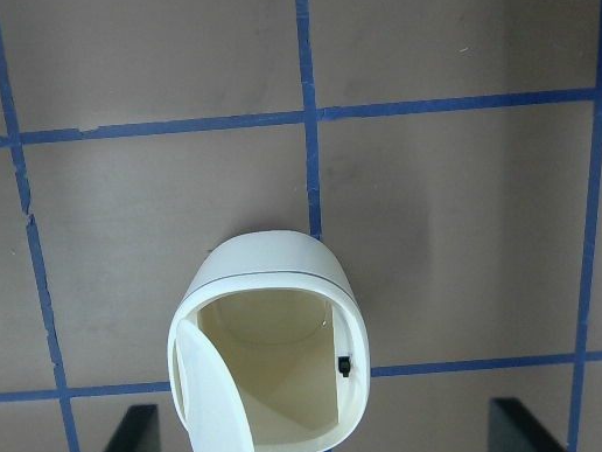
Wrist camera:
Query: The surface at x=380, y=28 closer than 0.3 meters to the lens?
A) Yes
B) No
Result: B)
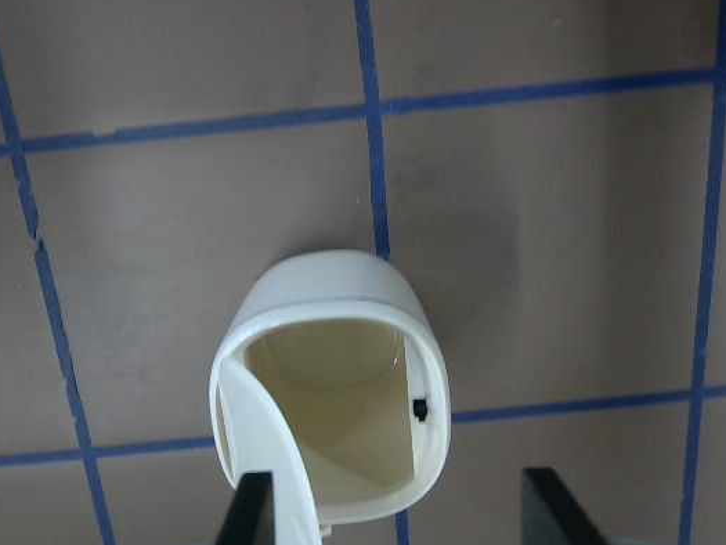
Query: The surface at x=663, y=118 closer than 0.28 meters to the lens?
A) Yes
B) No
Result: B)
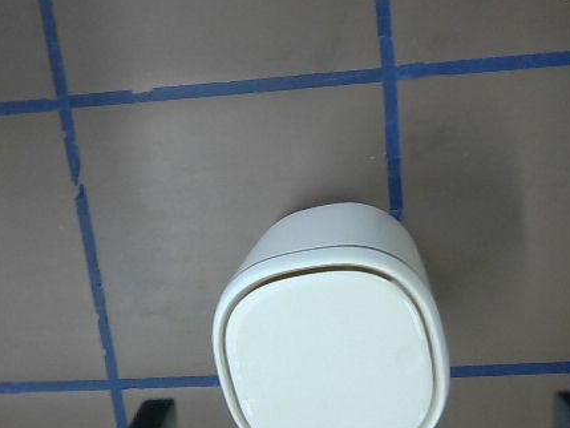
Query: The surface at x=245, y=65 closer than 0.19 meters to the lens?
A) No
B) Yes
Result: A)
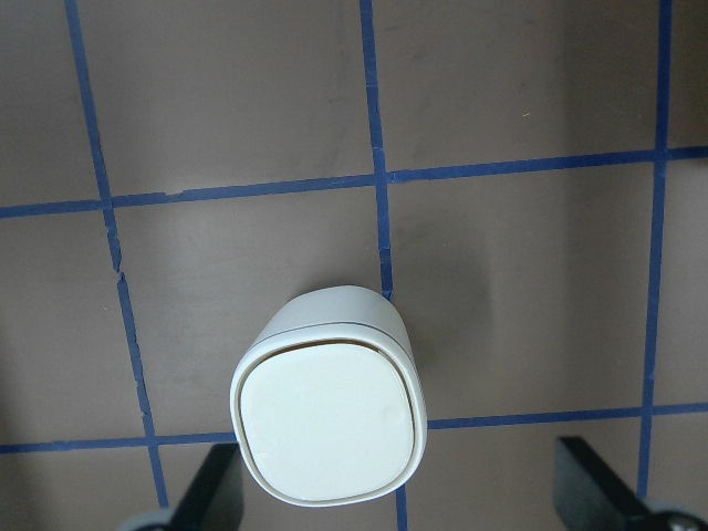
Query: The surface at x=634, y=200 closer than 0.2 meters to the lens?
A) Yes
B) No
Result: B)
